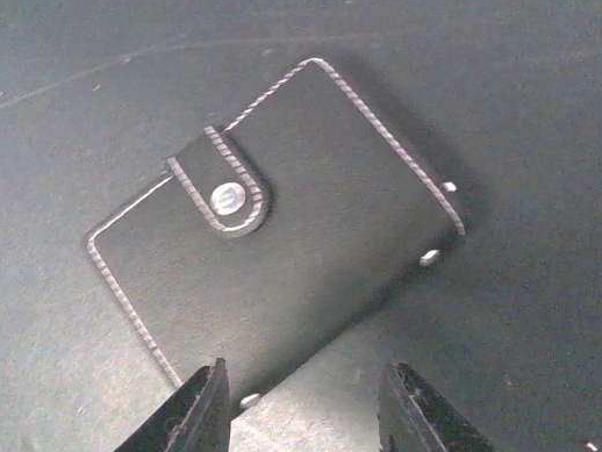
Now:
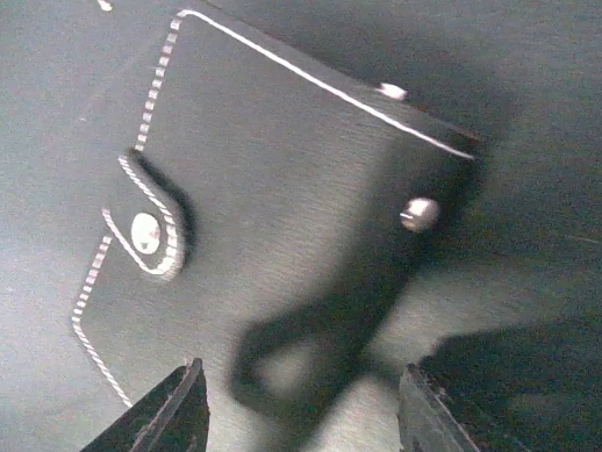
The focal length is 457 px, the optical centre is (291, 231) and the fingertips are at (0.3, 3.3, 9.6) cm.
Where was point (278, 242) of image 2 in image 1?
[333, 243]
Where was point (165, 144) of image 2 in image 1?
[258, 138]
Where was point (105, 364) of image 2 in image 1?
[121, 288]
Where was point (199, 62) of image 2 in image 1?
[312, 98]
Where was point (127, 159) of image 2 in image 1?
[219, 135]
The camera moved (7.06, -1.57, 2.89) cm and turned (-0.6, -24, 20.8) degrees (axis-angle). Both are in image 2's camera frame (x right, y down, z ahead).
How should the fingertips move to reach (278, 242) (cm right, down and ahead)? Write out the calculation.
In image 1: (333, 243)
Lens distortion: small
Without the rotation = (333, 243) rotated by (0.6, 24, -20.8) degrees = (543, 184)
Parallax in x = 543 − 278 = 265 px
Pixels from centre = 543 − 291 = 252 px
Depth = (focal length × move right − pixels from centre × move ahead) / parallax = (457 × 7.06 − 252 × 2.89) / 265 = (3226.42 − 728.28) / 265 = 2498.14 / 265 = 9.4 cm
Right of the camera = (x − centre x) × depth / focal length = (278 − 291) × 9.4 / 457 = -0.3 cm
Down from the camera = (y − centre y) × depth / focal length = (242 − 231) × 9.4 / 457 = 0.2 cm
From the fingertips = (right, down, depth) − fingertips = (-0.3, 0.2, 9.4) − (0.3, 3.3, 9.6) = (-0.6, -3.1, -0.2) cm
Would closing now pinch that exact spot? no
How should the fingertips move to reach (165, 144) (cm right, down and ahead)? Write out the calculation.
In image 1: (258, 138)
Lens distortion: small
Without the rotation = (258, 138) rotated by (0.6, 24, -20.8) degrees = (417, 112)
Parallax in x = 417 − 165 = 252 px
Pixels from centre = 417 − 291 = 126 px
Depth = (focal length × move right − pixels from centre × move ahead) / parallax = (457 × 7.06 − 126 × 2.89) / 252 = (3226.42 − 364.14) / 252 = 2862.28 / 252 = 11.4 cm
Right of the camera = (x − centre x) × depth / focal length = (165 − 291) × 11.4 / 457 = -3.1 cm
Down from the camera = (y − centre y) × depth / focal length = (144 − 231) × 11.4 / 457 = -2.2 cm
From the fingertips = (right, down, depth) − fingertips = (-3.1, -2.2, 11.4) − (0.3, 3.3, 9.6) = (-3.4, -5.5, 1.8) cm
Would closing now pinch that exact spot? no
